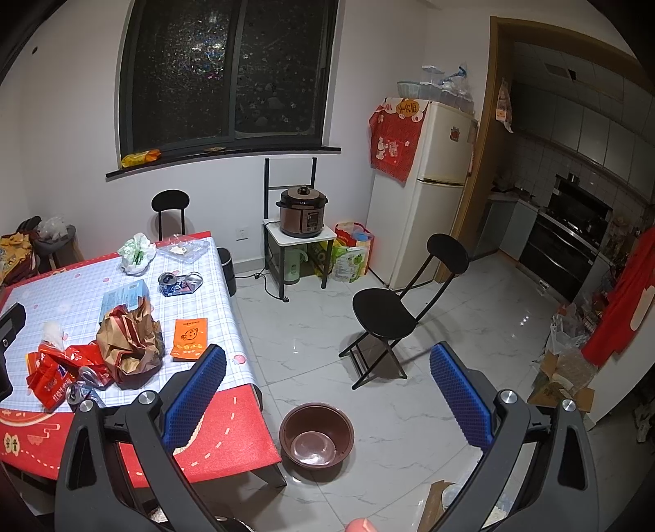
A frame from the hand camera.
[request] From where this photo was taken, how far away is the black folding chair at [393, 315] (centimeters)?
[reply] 104.0cm
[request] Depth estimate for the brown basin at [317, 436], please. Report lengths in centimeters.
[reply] 91.3cm
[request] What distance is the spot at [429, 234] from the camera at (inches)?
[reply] 65.6in
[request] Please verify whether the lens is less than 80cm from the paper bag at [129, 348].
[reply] yes
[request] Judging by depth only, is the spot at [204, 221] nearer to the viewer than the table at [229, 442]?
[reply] no
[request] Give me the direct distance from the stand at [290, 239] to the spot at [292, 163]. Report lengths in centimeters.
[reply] 54.8cm
